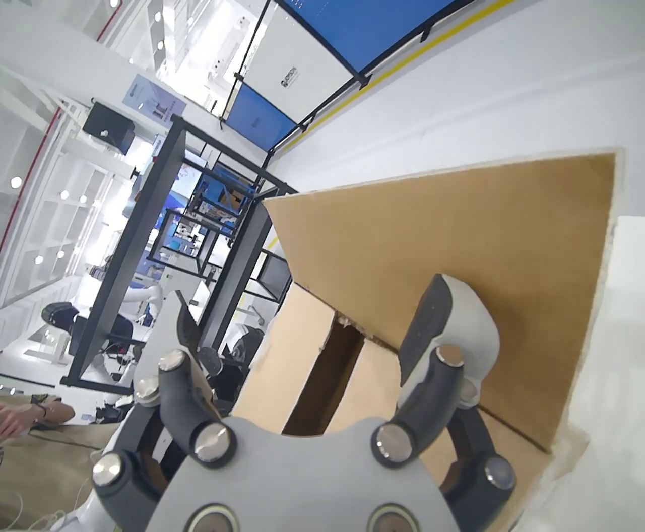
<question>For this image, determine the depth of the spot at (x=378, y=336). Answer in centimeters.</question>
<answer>18.4</answer>
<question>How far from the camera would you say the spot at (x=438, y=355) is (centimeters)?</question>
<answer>6.9</answer>
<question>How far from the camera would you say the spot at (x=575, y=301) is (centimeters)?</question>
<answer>6.6</answer>
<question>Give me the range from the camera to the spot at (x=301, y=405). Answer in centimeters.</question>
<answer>25.4</answer>
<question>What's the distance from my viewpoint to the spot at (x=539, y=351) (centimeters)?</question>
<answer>8.5</answer>
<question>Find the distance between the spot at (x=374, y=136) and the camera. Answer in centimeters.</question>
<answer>189.0</answer>
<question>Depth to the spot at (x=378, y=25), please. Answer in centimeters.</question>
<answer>181.9</answer>
